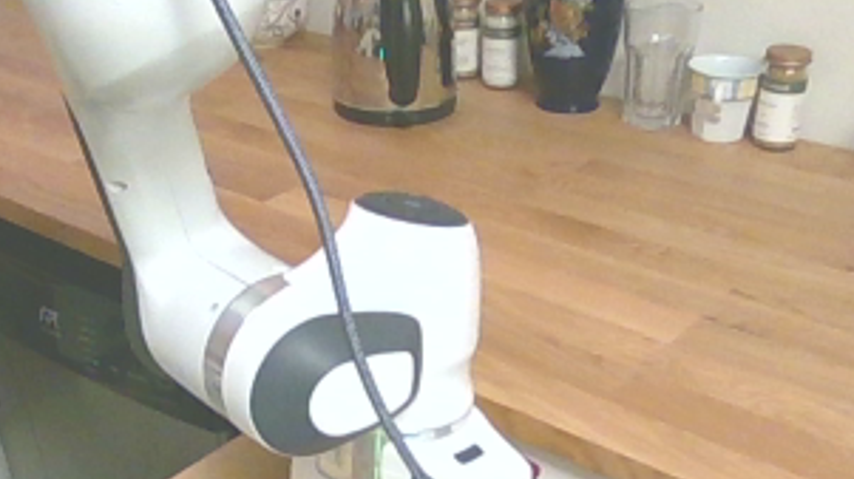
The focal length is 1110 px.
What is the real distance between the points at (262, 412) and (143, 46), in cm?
20.4
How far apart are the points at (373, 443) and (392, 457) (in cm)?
1.6
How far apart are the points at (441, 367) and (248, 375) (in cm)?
12.6
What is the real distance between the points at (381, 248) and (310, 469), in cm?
22.6
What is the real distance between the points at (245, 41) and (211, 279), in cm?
18.2
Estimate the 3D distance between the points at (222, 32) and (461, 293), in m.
0.23
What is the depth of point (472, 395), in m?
0.69
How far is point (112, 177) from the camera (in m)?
0.59
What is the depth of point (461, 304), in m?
0.64
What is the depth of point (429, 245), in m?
0.62
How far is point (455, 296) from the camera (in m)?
0.64
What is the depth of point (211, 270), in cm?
63.3
